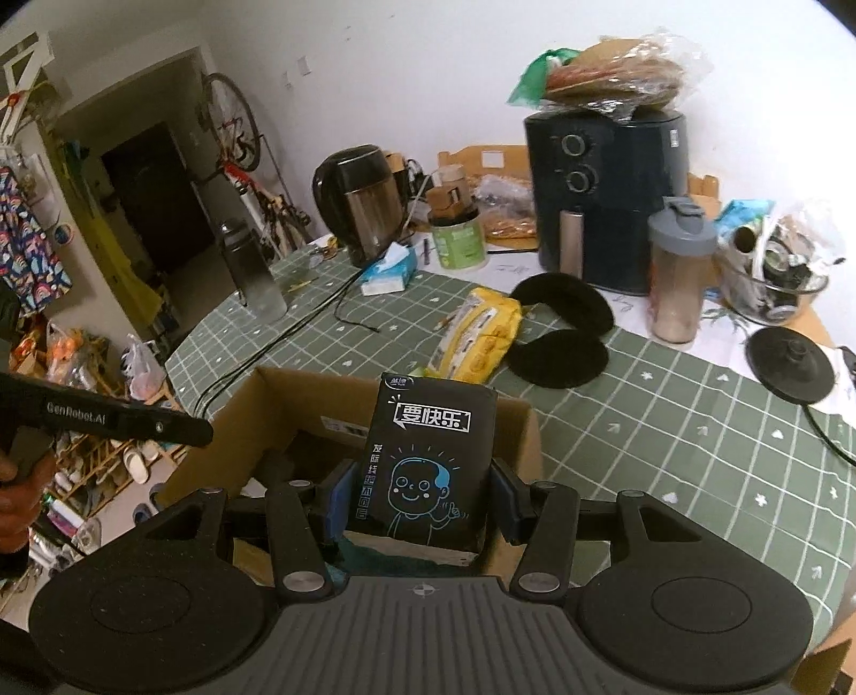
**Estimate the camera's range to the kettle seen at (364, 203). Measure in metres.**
around 0.785 metres

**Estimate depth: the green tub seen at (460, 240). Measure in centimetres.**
around 70.3 centimetres

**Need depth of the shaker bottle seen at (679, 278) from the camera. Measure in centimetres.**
around 39.5 centimetres

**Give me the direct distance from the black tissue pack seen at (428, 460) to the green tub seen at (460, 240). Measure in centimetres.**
around 63.7 centimetres

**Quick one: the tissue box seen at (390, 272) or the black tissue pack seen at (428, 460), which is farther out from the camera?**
the tissue box

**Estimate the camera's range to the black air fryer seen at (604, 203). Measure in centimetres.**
around 48.8 centimetres

